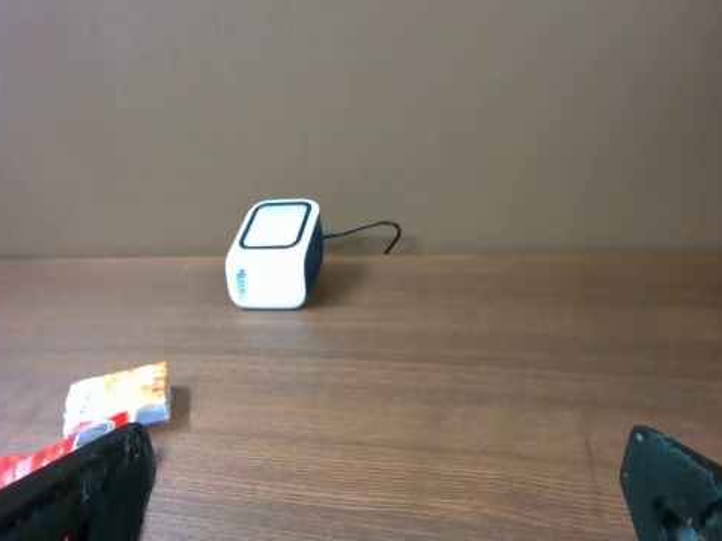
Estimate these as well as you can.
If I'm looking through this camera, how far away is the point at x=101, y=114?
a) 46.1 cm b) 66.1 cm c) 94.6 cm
b
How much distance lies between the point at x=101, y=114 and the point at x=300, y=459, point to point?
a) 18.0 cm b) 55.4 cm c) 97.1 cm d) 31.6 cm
b
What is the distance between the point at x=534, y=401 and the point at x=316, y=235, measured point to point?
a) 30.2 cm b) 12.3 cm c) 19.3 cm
a
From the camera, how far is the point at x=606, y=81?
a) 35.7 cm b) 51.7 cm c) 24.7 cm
b
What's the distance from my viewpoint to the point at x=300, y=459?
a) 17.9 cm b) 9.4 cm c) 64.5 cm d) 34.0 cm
d
